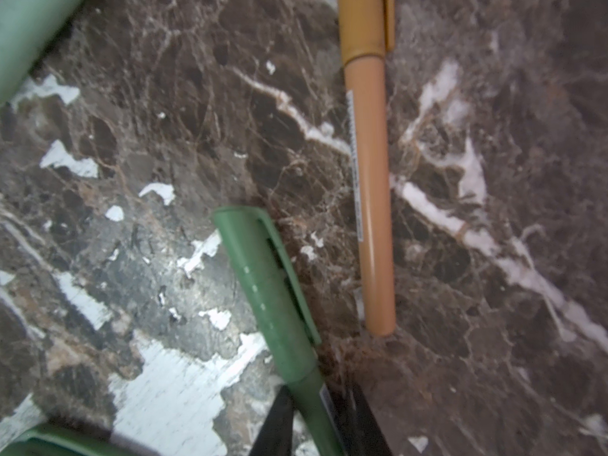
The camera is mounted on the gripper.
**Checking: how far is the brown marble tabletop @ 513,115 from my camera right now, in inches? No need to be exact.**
That's 3 inches.

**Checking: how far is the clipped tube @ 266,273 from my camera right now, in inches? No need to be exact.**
That's 3 inches.

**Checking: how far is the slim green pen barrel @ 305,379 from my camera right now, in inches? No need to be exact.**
That's 3 inches.

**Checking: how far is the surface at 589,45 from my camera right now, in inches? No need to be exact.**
That's 3 inches.

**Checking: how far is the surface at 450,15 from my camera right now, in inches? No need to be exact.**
That's 3 inches.

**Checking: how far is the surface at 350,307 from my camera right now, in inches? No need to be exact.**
That's 4 inches.

